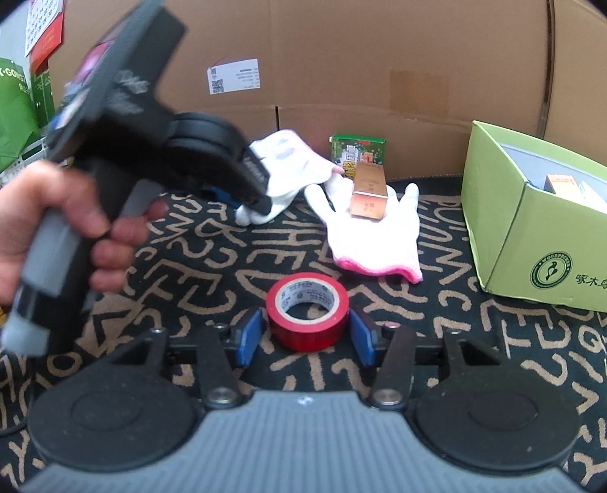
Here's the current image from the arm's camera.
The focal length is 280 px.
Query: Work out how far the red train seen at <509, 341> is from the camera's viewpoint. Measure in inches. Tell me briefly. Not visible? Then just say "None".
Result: None
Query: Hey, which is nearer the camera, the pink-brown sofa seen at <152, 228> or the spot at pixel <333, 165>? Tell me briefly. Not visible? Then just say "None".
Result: None
Query: Give the pixel coordinates of the red tape roll. Not visible? Then just say "None".
Result: <307, 311>
Query: How far away does the copper-coloured box seen at <370, 190> sit from the point where this was shot (inches)? Tell me briefly. Not visible? Then just say "None".
Result: Looks like 9.6 inches.
